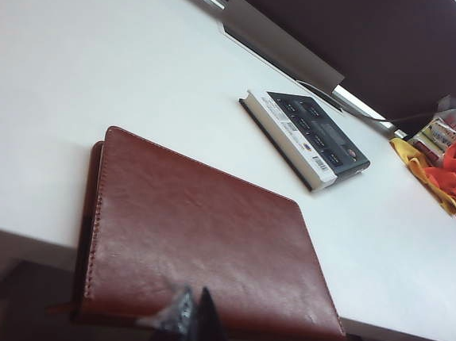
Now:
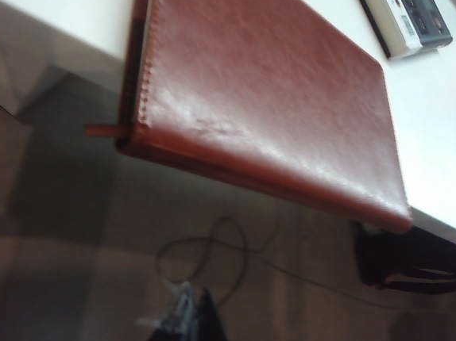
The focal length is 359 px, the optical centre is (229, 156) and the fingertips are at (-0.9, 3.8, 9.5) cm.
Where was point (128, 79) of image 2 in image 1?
[79, 263]
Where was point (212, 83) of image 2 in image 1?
[144, 254]
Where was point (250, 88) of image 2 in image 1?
[177, 250]
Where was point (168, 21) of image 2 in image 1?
[107, 216]
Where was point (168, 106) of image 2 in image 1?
[109, 279]
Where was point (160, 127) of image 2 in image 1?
[102, 297]
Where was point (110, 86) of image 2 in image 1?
[66, 268]
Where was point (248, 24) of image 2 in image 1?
[172, 201]
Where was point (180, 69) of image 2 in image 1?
[118, 249]
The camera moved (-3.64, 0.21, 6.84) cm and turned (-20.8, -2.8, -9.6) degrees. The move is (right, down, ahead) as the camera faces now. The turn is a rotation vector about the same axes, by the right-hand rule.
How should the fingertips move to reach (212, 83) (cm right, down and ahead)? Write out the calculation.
Same point in image 1: (144, 254)
Lens distortion: small
With the camera's turn undone = (144, 254) rotated by (20.8, 2.8, 9.6) degrees = (160, 108)
Parallax in x = 160 − 212 = -52 px
Pixels from centre = 160 − 229 = -69 px
Depth = (focal length × move right − pixels from centre × move ahead) ÷ parallax = (359 × (-3.64) − (-69) × 6.84) ÷ (-52) = (-1306.76 − (-471.96)) ÷ (-52) = -834.8 ÷ (-52) = 16.1 cm
Right of the camera = (x − centre x) × depth ÷ focal length = (212 − 229) × 16.1 ÷ 359 = -0.8 cm
Down from the camera = (y − centre y) × depth ÷ focal length = (83 − 156) × 16.1 ÷ 359 = -3.3 cm
From the fingertips = (right, down, depth) − fingertips = (-0.8, -3.3, 16.1) − (-0.9, 3.8, 9.5) = (0.1, -7.1, 6.6) cm
Between the fingers? no
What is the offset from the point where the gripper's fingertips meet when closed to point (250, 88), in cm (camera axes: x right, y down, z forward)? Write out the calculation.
Same point in image 1: (177, 250)
Lens distortion: small
With the camera's turn undone = (177, 250) rotated by (20.8, 2.8, 9.6) degrees = (192, 110)
Parallax in x = 192 − 250 = -58 px
Pixels from centre = 192 − 229 = -37 px
Depth = (focal length × move right − pixels from centre × move ahead) ÷ parallax = (359 × (-3.64) − (-37) × 6.84) ÷ (-58) = (-1306.76 − (-253.08)) ÷ (-58) = -1053.68 ÷ (-58) = 18.2 cm
Right of the camera = (x − centre x) × depth ÷ focal length = (250 − 229) × 18.2 ÷ 359 = 1.1 cm
Down from the camera = (y − centre y) × depth ÷ focal length = (88 − 156) × 18.2 ÷ 359 = -3.4 cm
From the fingertips = (right, down, depth) − fingertips = (1.1, -3.4, 18.2) − (-0.9, 3.8, 9.5) = (2.0, -7.2, 8.7) cm
Between the fingers? no
